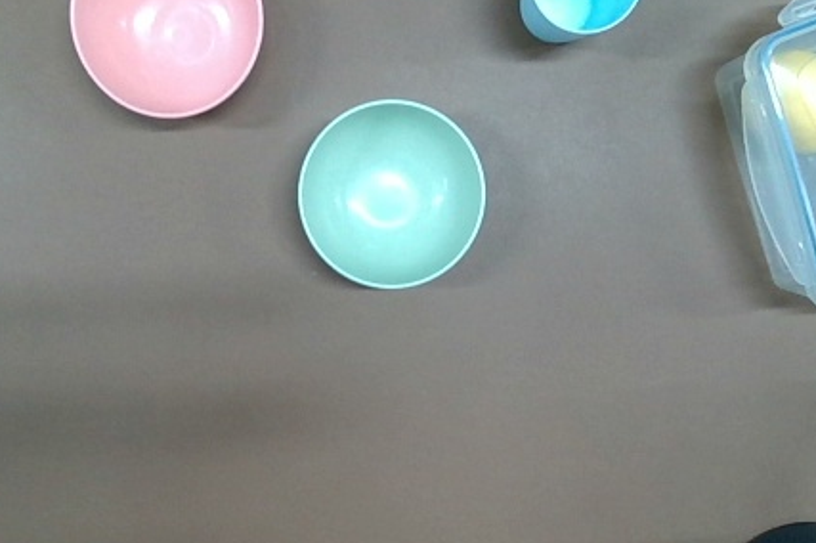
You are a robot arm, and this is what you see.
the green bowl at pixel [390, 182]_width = 14 centimeters
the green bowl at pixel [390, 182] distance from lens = 58 centimeters
